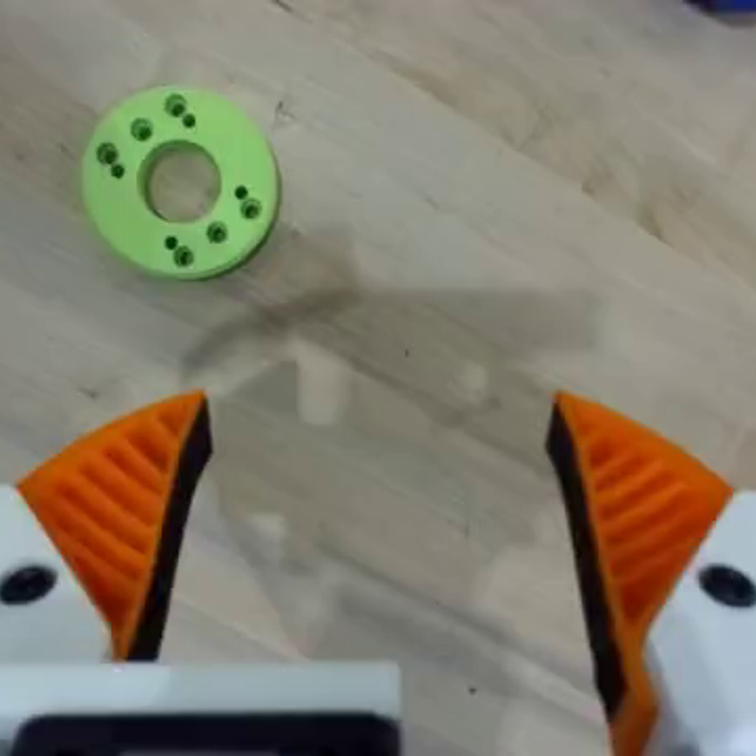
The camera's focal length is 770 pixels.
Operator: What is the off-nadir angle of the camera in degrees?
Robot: 8°
